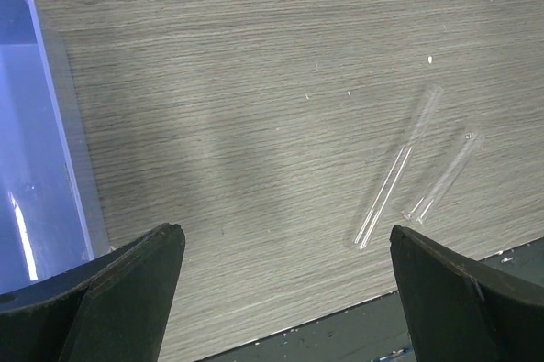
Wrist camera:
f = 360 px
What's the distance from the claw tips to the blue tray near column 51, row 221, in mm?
161 mm

